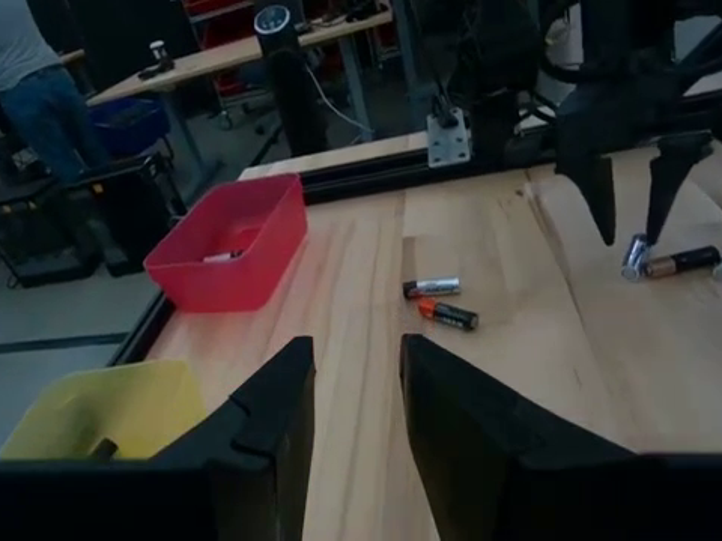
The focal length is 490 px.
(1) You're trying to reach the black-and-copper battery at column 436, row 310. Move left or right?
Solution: right
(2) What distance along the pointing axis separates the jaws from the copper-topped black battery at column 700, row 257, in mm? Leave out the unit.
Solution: 250
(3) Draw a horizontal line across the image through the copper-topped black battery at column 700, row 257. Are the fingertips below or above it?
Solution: below
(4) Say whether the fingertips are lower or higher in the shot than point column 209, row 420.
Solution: higher
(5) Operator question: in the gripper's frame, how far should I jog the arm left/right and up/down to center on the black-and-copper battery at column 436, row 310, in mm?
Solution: right: 86, down: 107
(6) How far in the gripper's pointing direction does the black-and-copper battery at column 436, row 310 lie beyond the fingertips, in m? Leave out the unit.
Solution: 0.268
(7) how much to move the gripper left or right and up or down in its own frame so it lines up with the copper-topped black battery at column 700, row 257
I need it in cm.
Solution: right: 27.7, down: 5.6
